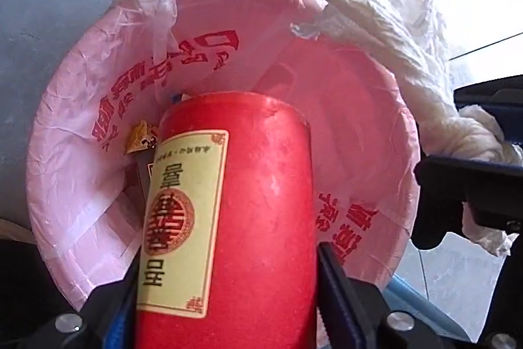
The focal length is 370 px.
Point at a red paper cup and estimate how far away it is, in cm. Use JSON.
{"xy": [225, 335], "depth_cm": 7.7}
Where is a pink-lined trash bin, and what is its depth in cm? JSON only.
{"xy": [228, 39], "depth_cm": 28.0}
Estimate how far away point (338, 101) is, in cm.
28.6
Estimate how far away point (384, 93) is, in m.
0.238
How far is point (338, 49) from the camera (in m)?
0.241
